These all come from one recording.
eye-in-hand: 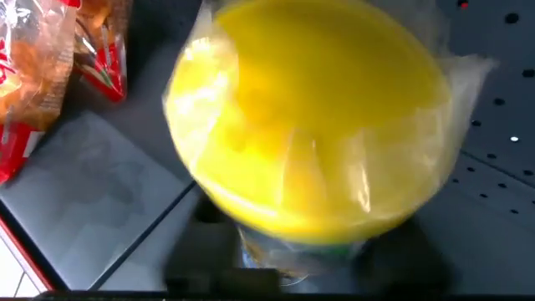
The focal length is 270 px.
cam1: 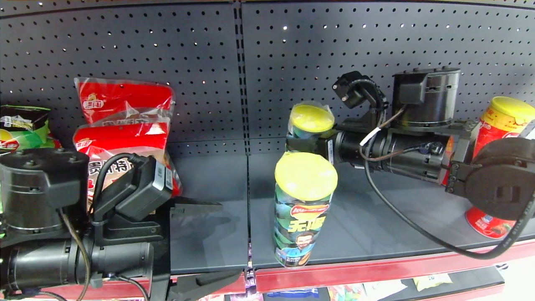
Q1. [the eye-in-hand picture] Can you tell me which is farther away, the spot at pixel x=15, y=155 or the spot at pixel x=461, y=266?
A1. The more distant is the spot at pixel x=15, y=155.

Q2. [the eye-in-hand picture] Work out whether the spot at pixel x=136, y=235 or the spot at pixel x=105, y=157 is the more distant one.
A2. I'd go with the spot at pixel x=105, y=157.

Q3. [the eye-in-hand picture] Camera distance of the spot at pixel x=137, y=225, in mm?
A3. It's roughly 263 mm from the lens.

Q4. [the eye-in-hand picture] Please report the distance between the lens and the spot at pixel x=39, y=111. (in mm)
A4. Roughly 307 mm from the viewpoint.

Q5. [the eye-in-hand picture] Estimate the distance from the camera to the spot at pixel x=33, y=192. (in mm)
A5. The depth is 287 mm.

